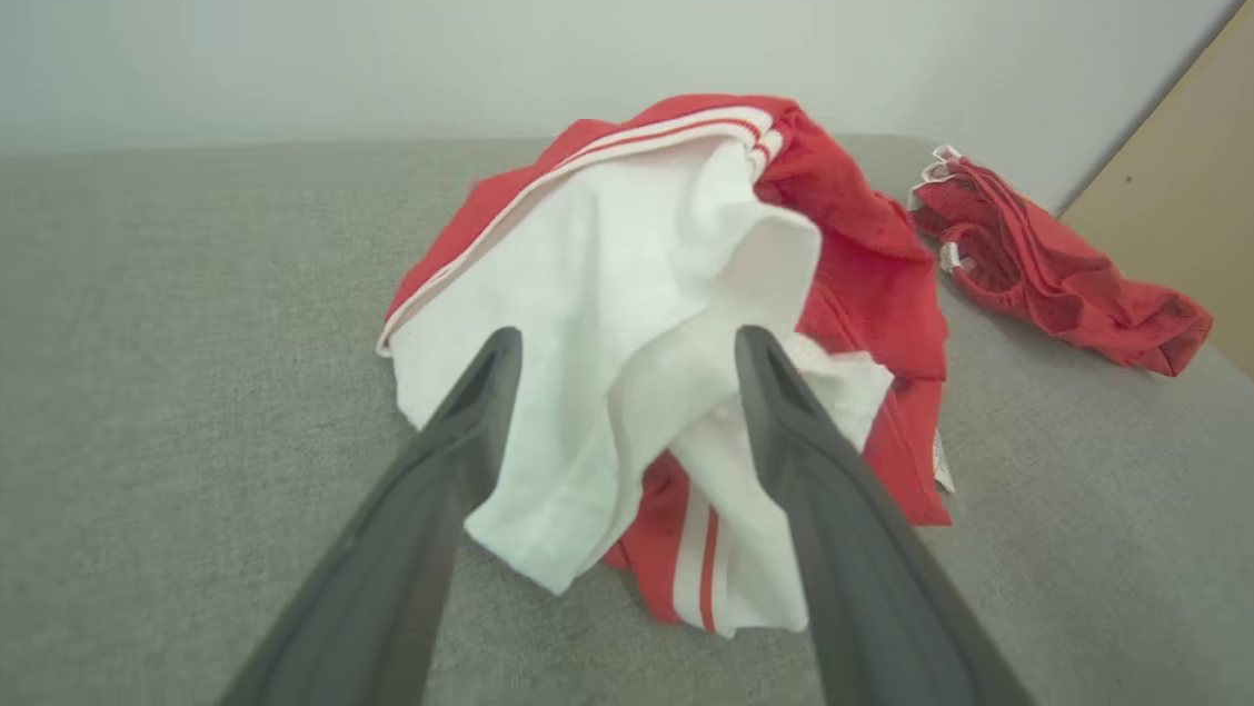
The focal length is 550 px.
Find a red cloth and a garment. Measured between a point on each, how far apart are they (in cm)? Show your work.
Red cloth: pixel (1044, 279), depth: about 31.2 cm
Garment: pixel (693, 224), depth: about 12.8 cm
Offset across the image: about 23.3 cm
Depth offset = 31.2 - 12.8 = 18.4 cm
Straight-line distance = sqrt(offset across the image^2 + depth offset^2) = sqrt(23.3^2 + 18.4^2) = 29.7 cm
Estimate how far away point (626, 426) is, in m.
0.123
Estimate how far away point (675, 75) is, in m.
0.590
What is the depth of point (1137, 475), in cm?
28.1
